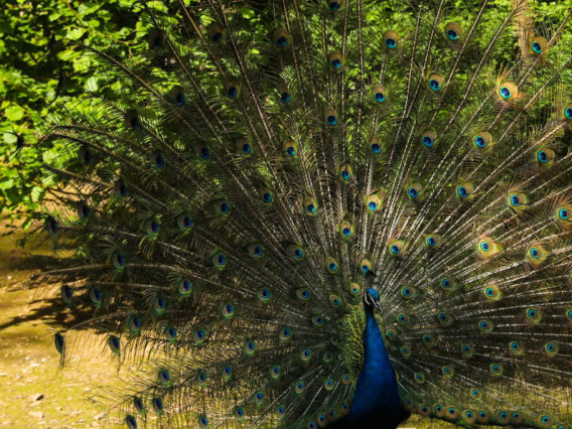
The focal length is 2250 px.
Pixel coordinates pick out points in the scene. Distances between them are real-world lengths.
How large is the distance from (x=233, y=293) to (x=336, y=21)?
226 centimetres

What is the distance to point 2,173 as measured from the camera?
22.2m

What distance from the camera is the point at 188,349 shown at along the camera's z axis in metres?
13.3

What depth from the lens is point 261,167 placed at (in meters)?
14.2

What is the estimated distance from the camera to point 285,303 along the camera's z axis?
13.6 m

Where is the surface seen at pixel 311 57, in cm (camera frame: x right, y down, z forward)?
(17, -102, 1465)

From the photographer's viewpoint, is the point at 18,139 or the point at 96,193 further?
the point at 18,139

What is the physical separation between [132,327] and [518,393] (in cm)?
236

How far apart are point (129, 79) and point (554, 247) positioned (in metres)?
2.91

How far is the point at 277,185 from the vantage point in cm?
1415

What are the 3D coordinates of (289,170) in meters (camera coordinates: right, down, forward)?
(0.02, -0.28, 14.26)

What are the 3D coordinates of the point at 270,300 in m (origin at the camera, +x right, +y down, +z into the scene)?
(-0.09, 0.52, 13.58)

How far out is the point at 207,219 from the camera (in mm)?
13865

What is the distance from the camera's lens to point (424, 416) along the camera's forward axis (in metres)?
13.7

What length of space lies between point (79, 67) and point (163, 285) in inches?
293

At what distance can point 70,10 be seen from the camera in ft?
72.1

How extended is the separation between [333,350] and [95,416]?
6.56 m

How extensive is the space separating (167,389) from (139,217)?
1.20m

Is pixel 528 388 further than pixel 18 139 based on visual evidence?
No

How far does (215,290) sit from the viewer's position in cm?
1362

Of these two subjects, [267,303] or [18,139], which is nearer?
[267,303]
